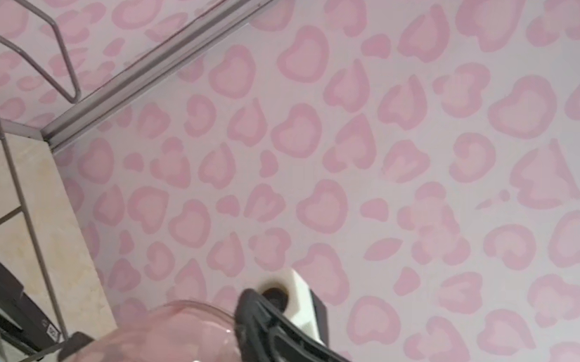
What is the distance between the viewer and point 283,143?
2.374ft

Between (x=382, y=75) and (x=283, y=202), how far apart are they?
20.5 centimetres

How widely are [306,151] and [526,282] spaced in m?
0.328

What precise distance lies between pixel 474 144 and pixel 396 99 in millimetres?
113

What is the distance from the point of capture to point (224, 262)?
72.6 cm

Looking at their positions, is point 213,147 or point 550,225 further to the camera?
point 213,147

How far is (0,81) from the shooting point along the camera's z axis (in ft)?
1.952

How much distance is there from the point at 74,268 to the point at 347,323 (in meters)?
0.408

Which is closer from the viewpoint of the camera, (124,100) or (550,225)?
(550,225)

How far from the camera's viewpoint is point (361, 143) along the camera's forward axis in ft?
2.325

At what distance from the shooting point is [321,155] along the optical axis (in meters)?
0.715

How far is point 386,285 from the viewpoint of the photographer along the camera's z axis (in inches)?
27.20

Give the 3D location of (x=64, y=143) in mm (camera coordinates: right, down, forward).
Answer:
(-382, -61, 760)

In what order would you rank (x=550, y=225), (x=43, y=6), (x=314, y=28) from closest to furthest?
(x=43, y=6) → (x=550, y=225) → (x=314, y=28)

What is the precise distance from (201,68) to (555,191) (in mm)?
501

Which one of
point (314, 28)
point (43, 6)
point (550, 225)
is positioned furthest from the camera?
point (314, 28)

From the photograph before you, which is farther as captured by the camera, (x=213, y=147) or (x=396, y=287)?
(x=213, y=147)

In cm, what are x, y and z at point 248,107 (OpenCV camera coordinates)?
(-6.8, -9.9, 73.5)

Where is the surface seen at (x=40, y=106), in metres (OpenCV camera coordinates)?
(-0.383, -0.109, 0.692)

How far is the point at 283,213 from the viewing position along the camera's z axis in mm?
718

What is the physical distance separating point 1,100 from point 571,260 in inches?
30.55

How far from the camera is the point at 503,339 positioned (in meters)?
0.666

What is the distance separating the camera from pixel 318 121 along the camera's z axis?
0.719m
